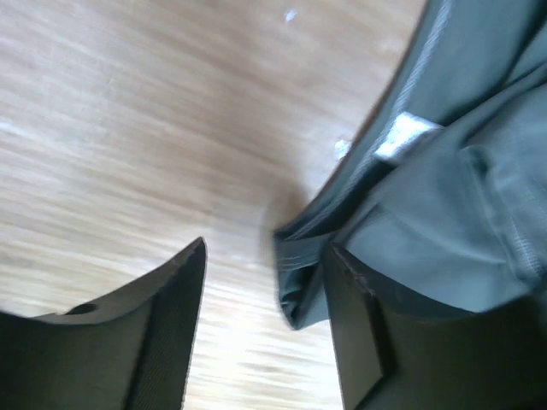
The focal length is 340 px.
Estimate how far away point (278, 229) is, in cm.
16.9
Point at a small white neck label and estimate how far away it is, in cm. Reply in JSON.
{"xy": [411, 130], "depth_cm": 15.4}
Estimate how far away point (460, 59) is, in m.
0.144
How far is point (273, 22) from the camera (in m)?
0.127
